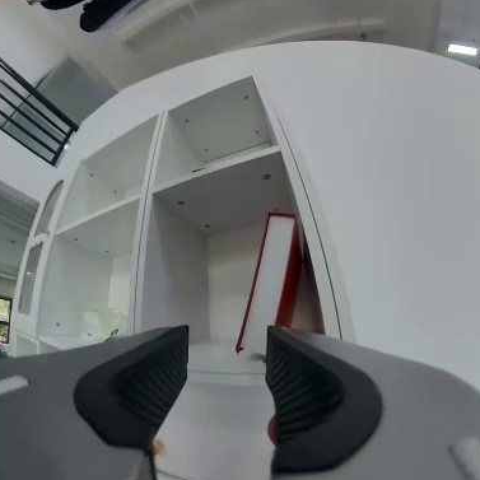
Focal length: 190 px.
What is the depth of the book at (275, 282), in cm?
21.7
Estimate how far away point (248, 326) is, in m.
0.199
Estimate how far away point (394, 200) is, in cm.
40.2
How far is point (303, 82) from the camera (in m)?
0.681
